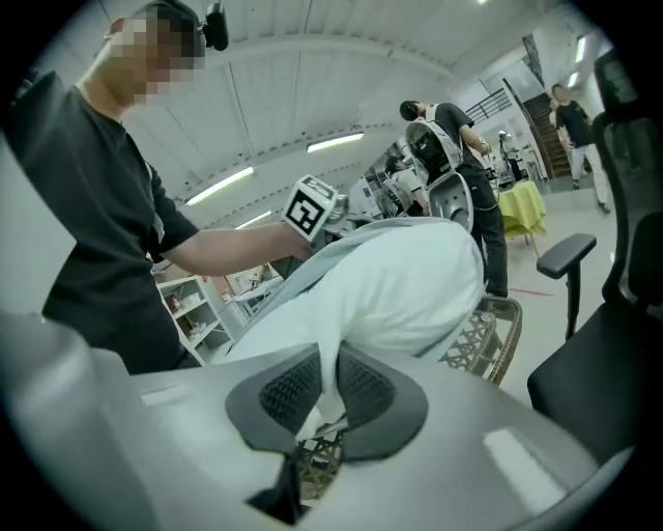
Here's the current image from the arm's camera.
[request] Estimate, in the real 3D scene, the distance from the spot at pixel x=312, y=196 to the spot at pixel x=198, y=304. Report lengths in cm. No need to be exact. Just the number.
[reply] 287
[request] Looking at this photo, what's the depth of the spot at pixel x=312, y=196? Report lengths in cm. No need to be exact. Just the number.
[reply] 21
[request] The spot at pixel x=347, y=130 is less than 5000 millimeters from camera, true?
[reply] yes
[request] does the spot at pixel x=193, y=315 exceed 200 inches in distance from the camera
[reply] no
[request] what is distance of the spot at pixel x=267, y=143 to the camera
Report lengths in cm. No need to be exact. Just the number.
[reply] 217
